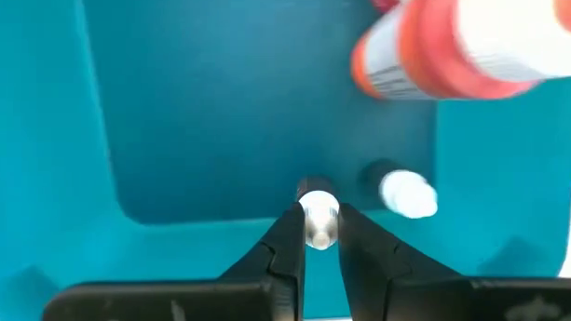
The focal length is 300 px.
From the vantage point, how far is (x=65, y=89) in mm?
133

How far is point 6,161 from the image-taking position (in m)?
0.10

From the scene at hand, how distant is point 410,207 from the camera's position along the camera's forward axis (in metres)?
0.11

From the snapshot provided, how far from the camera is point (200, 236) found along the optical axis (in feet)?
0.51

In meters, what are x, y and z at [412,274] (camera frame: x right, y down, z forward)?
(0.025, 0.022, 0.058)

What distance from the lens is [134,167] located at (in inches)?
6.12

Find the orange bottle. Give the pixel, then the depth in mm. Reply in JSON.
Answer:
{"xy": [440, 49], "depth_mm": 69}

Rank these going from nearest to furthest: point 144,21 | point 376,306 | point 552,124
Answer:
point 376,306, point 552,124, point 144,21

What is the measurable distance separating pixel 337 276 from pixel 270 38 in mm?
110

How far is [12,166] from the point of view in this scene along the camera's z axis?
0.11m

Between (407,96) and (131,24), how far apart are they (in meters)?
0.13

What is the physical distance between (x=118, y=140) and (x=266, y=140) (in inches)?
2.93

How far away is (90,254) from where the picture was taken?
0.13m

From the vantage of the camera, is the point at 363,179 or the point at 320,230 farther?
the point at 363,179

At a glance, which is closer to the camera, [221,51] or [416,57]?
[416,57]

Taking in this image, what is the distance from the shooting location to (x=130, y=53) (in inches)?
5.71

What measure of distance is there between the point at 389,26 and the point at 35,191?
14.0 centimetres

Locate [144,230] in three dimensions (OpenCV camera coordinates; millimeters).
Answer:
(-74, 37, 159)

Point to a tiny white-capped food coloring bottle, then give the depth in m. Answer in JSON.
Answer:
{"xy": [317, 218], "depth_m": 0.100}
